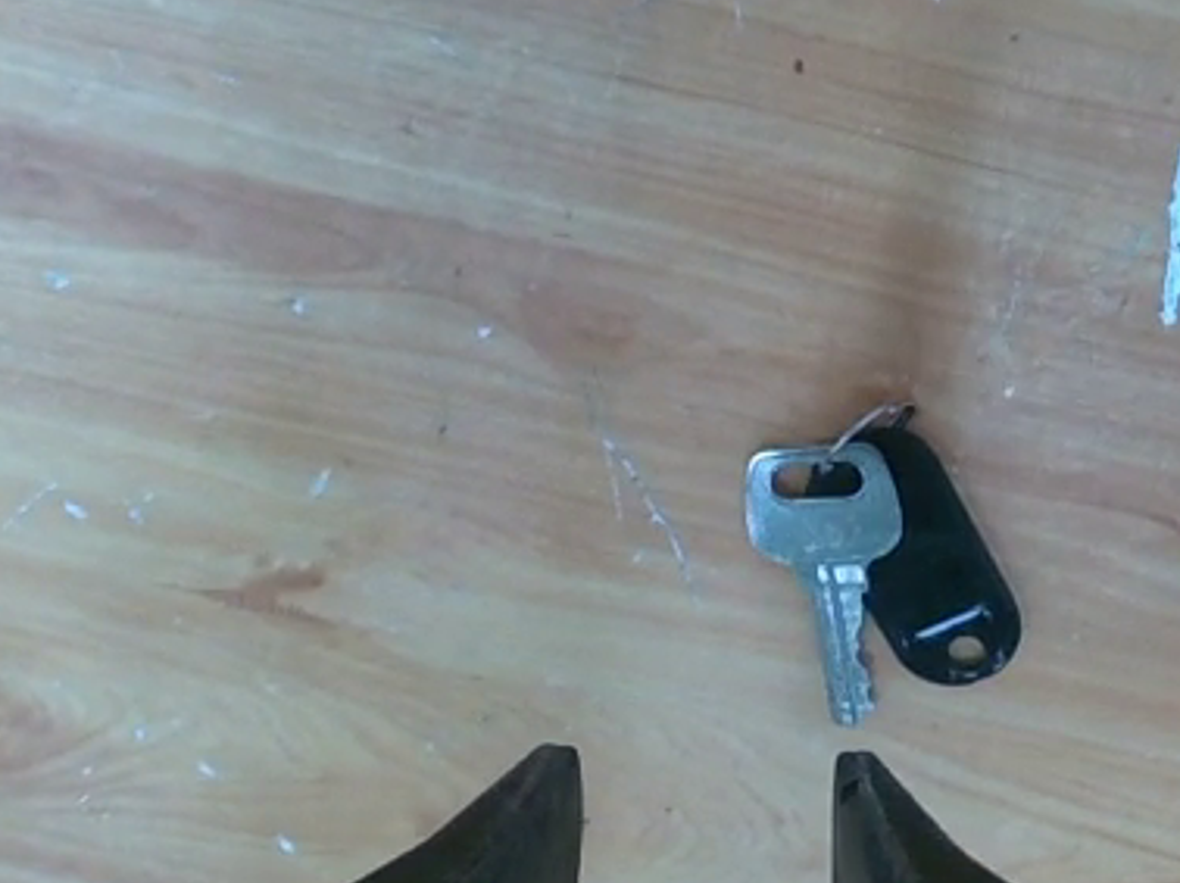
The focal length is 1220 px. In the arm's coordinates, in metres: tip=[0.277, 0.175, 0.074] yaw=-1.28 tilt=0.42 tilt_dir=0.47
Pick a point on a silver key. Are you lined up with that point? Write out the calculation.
Silver key: at (822, 538)
Spot straight below the gripper: (746, 579)
Offset right in the picture ≈ 0.012 m
Offset up in the picture ≈ 0.010 m
Picture right, in the arm's axes = (cos(yaw), sin(yaw)) = (cos(-1.28), sin(-1.28)) = (0.287, -0.958)
Picture up, in the arm's axes = (-sin(yaw), cos(yaw)) = (0.958, 0.287)
Move = offset right × picture right + offset up × picture up = 0.012 × (0.287, -0.958) + 0.010 × (0.958, 0.287) = (0.013, -0.009) m
New position = tip + move = (0.277, 0.175) + (0.013, -0.009) = (0.290, 0.166) m
Distance to move = √(0.013² + (-0.009)²) = 0.016 m
Lined up (within 0.02 m)? 0.016 < 0.02, so yes
